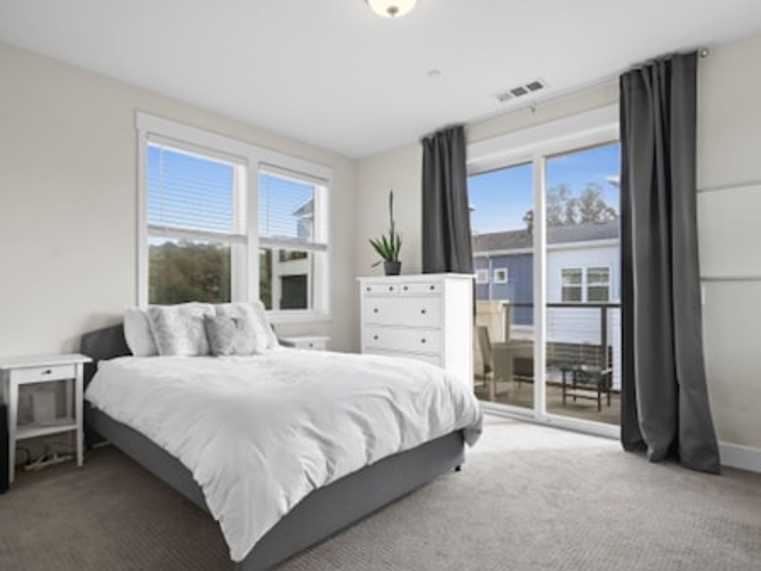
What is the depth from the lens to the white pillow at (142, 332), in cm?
310.7
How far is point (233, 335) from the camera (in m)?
3.197
